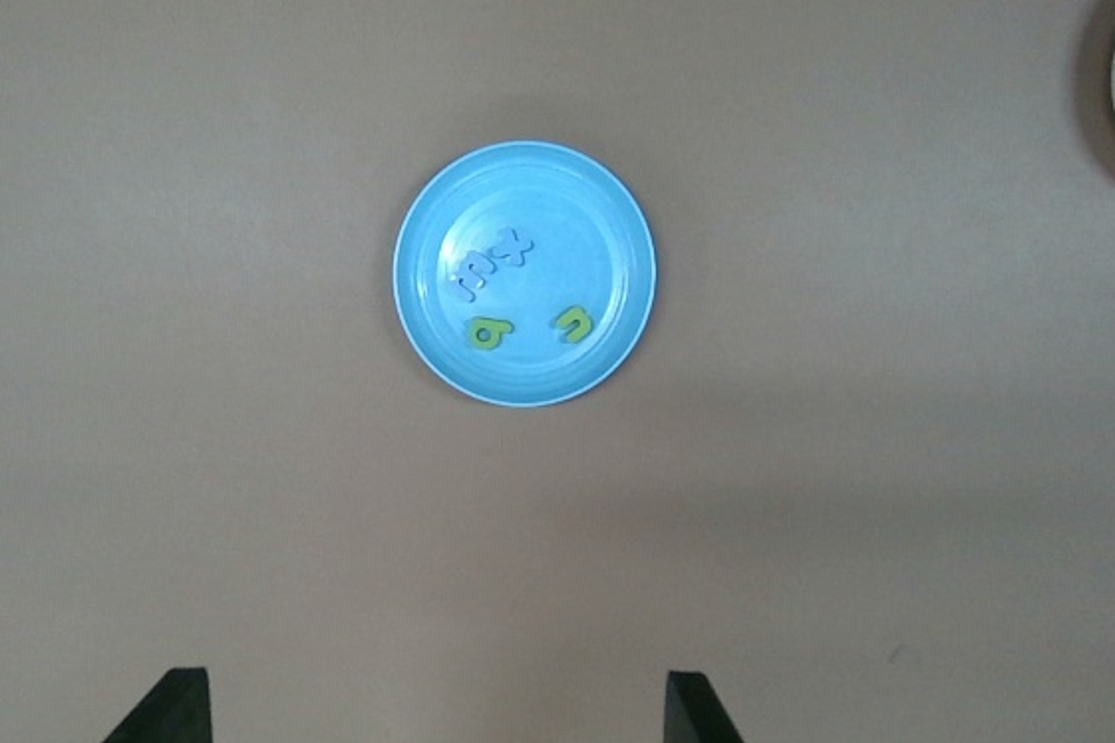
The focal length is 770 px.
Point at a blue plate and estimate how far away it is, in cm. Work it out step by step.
Location: (609, 229)
Edge pixels: (392, 274), (656, 274)
Apparent span = 656 - 392 = 264 px
True span ~ 20.2 cm
Distance from the camera = focal length * true span / apparent span = 770 * 20.2 / 264 = 58.9 cm
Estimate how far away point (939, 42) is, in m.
0.575
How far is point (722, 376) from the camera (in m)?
0.621
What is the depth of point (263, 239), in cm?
61.0
